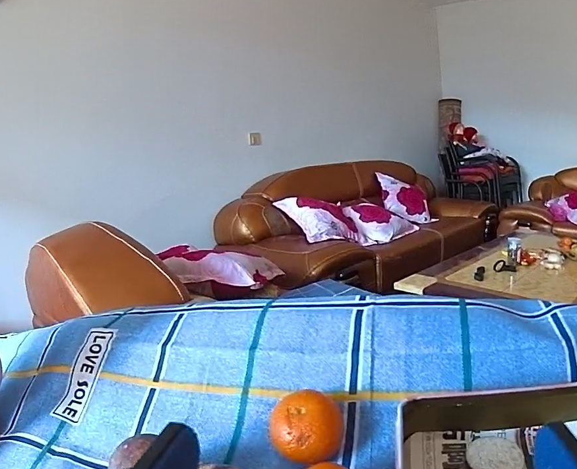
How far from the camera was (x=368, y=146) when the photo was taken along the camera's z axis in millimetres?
3513

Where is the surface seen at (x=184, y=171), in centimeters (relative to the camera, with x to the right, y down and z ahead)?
(-65.5, -40.5, 247.0)

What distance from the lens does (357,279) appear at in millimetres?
2030

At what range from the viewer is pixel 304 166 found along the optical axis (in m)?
3.069

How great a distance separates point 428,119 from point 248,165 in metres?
2.332

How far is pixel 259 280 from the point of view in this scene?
1450 millimetres

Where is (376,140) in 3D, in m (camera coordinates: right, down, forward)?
(0.775, -0.881, 3.577)

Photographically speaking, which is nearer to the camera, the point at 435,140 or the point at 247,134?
the point at 247,134

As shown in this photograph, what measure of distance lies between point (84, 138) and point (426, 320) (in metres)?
2.253

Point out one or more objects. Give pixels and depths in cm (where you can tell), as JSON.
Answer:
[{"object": "purple fruit", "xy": [133, 454]}, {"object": "metal tin tray", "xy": [542, 394], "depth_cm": 18.9}]

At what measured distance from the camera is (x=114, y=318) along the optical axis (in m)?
0.367

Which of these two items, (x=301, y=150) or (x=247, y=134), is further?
(x=301, y=150)

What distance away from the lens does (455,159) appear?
147.86 inches

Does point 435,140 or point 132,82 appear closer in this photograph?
point 132,82

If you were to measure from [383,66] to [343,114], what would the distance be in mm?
799

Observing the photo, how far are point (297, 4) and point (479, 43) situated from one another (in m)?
2.232

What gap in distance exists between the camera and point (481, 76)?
3.880 m

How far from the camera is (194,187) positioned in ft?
8.261
